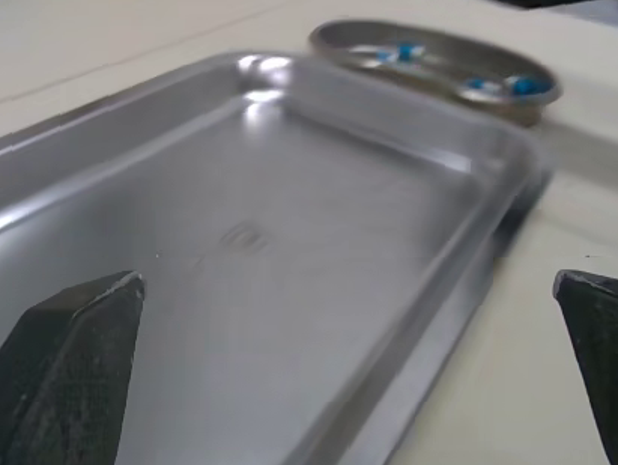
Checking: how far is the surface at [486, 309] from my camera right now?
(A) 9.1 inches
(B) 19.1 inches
A
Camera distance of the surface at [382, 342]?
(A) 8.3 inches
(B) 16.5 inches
A
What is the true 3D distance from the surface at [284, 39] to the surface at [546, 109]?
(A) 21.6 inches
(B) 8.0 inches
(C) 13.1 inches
B
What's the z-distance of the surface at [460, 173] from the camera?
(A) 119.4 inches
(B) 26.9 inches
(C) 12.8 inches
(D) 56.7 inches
C
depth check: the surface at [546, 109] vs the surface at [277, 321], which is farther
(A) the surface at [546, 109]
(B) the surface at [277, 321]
A
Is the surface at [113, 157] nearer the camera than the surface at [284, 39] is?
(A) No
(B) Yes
B
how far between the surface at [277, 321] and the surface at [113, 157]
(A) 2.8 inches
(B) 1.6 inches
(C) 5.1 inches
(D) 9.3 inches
C
